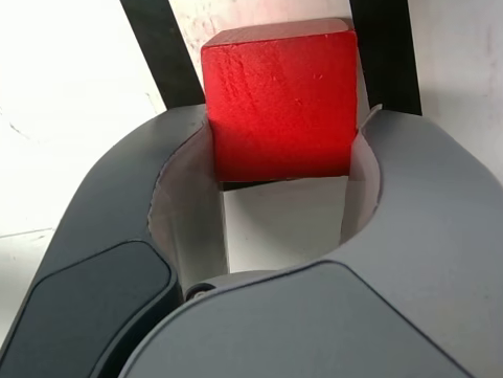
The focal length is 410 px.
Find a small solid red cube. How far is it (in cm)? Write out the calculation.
Location: (278, 80)
Edge pixels: (207, 107), (355, 95)
Size in pixels = sqrt((355 - 207)^2 + (107 - 95)^2) = 148 px
Physical size ≈ 4.0 cm
Depth = focal length * physical size / size in pixels = 410 * 4.0 / 148 = 11.1 cm
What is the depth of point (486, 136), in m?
0.155
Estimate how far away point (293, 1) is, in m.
0.143
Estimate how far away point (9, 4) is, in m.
0.162
